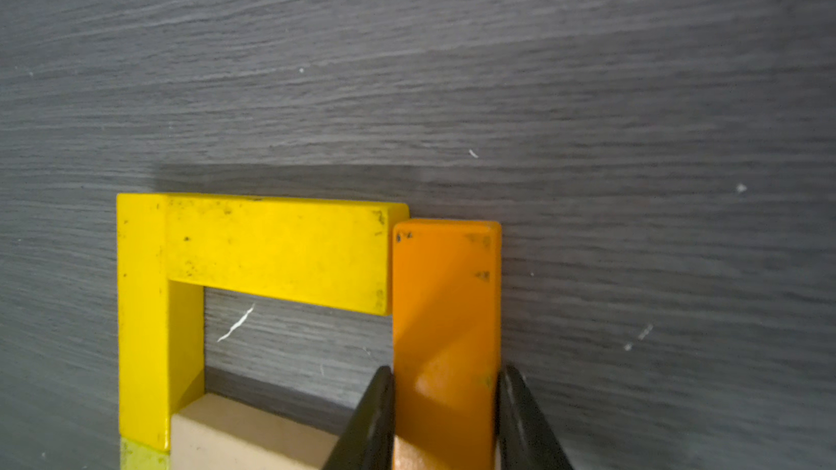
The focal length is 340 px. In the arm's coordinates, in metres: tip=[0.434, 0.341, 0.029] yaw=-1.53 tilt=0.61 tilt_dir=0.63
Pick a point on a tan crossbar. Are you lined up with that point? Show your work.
Tan crossbar: at (234, 440)
Spot straight below the gripper: (455, 381)
Error right in the image ≈ -0.079 m
Error up in the image ≈ -0.031 m
Image right, in the arm's axes = (cos(yaw), sin(yaw)) = (cos(-1.53), sin(-1.53)) = (0.041, -0.999)
Image up, in the arm's axes = (-sin(yaw), cos(yaw)) = (0.999, 0.041)
Move = error right × image right + error up × image up = -0.079 × (0.041, -0.999) + (-0.031) × (0.999, 0.041) = (-0.034, 0.078) m
Target = tip + move = (0.434, 0.341) + (-0.034, 0.078) = (0.400, 0.419) m
Distance to move = √((-0.034)² + 0.078²) = 0.085 m
Lined up (within 0.02 m)? 0.085 ≥ 0.02, so no
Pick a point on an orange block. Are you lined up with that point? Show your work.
Orange block: at (446, 302)
Spot straight below the gripper: (455, 381)
Error right in the image ≈ 0.001 m
Error up in the image ≈ 0.023 m
Image right, in the arm's axes = (cos(yaw), sin(yaw)) = (cos(-1.53), sin(-1.53)) = (0.041, -0.999)
Image up, in the arm's axes = (-sin(yaw), cos(yaw)) = (0.999, 0.041)
Move = error right × image right + error up × image up = 0.001 × (0.041, -0.999) + 0.023 × (0.999, 0.041) = (0.023, 0.000) m
Target = tip + move = (0.434, 0.341) + (0.023, 0.000) = (0.457, 0.341) m
Distance to move = √(0.023² + 0.000²) = 0.023 m
Lined up (within 0.02 m)? 0.023 ≥ 0.02, so no
